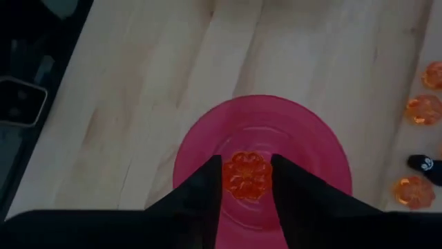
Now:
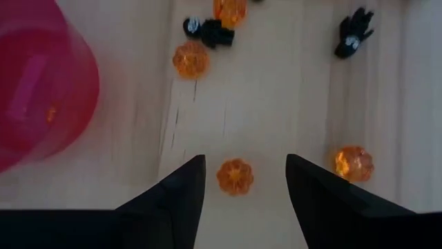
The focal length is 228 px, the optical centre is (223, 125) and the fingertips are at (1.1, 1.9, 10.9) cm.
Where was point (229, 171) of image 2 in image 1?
out of view
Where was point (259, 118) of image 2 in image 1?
out of view
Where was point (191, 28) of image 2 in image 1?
[425, 166]
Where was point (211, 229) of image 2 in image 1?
out of view
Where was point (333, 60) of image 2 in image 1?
out of view
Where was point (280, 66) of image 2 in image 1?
out of view
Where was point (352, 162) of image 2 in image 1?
out of view
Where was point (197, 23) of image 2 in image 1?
[432, 163]
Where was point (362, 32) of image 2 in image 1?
out of view
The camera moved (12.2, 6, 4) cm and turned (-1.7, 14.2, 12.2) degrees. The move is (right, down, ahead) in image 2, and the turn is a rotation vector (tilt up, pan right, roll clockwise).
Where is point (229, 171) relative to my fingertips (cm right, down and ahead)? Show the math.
Match in image 1: out of view, so can't triangulate
Depth by eye ~ 15.0 cm
Right of the camera = (x - centre x) * depth / focal length = (229 - 223) * 15.0 / 228 = 0.4 cm
Down from the camera = (y - centre y) * depth / focal length = (171 - 125) * 15.0 / 228 = 3.0 cm
Offset = (right, down, depth) - fingertips = (0.4, 3.0, 15.0) - (1.1, 1.9, 10.9) = (-0.7, 1.1, 4.1) cm
If I closed now, would that point be between the fingertips? no
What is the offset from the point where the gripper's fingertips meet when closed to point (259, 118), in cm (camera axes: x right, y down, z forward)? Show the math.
Match in image 1: out of view, so can't triangulate
Depth by eye ~ 15.5 cm
Right of the camera = (x - centre x) * depth / focal length = (259 - 223) * 15.5 / 228 = 2.4 cm
Down from the camera = (y - centre y) * depth / focal length = (118 - 125) * 15.5 / 228 = -0.5 cm
Offset = (right, down, depth) - fingertips = (2.4, -0.5, 15.5) - (1.1, 1.9, 10.9) = (1.3, -2.4, 4.6) cm
If I closed now, would that point be between the fingertips? no
